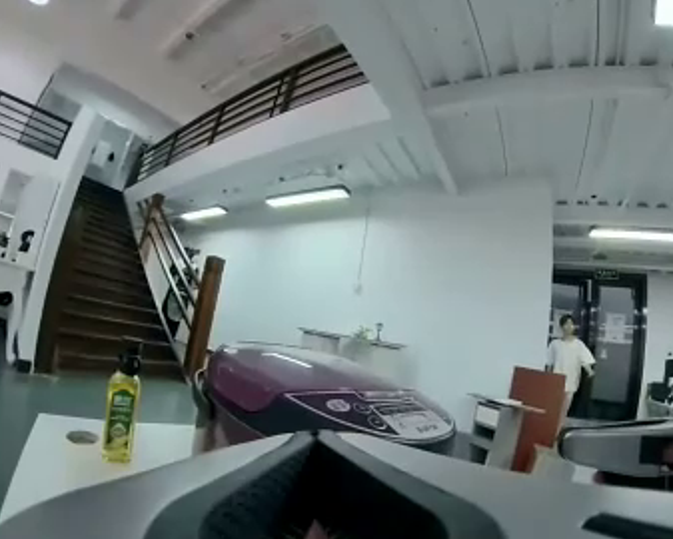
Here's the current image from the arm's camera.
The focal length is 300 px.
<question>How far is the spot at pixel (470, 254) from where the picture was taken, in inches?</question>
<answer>Looks like 114.2 inches.</answer>
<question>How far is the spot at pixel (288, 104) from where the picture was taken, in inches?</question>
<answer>Looks like 122.2 inches.</answer>
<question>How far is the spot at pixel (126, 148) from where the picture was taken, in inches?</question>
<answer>Looks like 249.1 inches.</answer>
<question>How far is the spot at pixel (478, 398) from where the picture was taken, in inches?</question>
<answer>Looks like 93.8 inches.</answer>
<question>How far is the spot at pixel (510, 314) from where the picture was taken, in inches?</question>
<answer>Looks like 102.0 inches.</answer>
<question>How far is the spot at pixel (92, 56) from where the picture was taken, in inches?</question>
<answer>Looks like 173.6 inches.</answer>
